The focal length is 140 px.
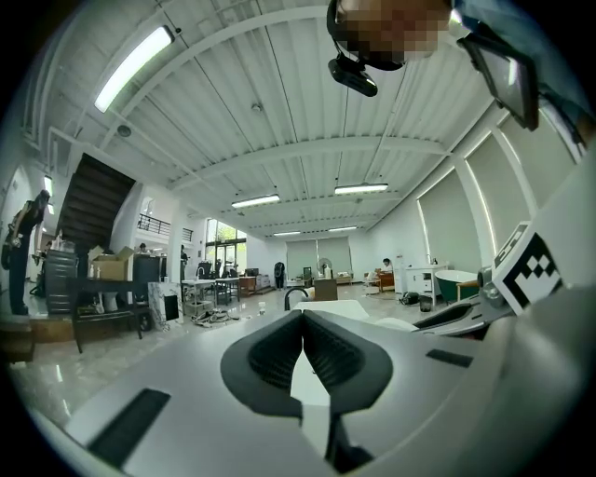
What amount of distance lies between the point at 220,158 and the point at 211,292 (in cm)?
387.6

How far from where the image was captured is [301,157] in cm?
229.4

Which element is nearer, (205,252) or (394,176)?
(394,176)

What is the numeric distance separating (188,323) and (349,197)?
4715mm

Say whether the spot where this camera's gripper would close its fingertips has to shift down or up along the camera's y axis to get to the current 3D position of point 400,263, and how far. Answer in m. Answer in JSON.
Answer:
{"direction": "down", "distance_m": 0.640}

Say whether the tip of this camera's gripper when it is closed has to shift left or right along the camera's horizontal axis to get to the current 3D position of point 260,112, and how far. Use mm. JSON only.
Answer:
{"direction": "left", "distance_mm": 504}

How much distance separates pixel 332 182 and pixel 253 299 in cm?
422.9

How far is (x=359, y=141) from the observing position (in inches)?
71.18

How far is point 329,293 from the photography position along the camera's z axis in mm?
2792

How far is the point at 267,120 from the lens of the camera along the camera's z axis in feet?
5.011

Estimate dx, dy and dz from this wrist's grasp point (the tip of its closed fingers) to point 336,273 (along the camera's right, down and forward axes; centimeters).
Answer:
(133.9, 120.4, 488.0)

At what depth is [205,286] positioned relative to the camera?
2983 millimetres

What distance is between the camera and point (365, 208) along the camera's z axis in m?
4.368

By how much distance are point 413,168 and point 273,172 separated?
10.011 ft

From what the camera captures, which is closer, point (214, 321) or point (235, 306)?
point (214, 321)

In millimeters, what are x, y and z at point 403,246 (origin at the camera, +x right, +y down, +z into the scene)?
(3258, 225, 3834)

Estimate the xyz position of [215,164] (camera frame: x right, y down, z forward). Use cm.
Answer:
(-154.2, -137.1, 216.9)

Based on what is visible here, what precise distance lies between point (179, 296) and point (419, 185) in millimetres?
5945

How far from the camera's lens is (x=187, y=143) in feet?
5.166

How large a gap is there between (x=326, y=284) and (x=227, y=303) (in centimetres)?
300.8

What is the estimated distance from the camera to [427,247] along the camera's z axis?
286.9 cm

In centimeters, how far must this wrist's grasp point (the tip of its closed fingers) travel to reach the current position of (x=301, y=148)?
232.5

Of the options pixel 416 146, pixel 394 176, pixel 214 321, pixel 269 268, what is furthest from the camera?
pixel 269 268

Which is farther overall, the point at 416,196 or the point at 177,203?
the point at 416,196

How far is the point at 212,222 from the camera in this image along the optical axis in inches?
199.59

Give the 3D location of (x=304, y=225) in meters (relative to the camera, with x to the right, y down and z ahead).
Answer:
(0.183, -0.484, 5.054)

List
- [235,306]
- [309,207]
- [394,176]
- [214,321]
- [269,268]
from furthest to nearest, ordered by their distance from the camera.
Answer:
[269,268] > [309,207] > [235,306] > [394,176] > [214,321]
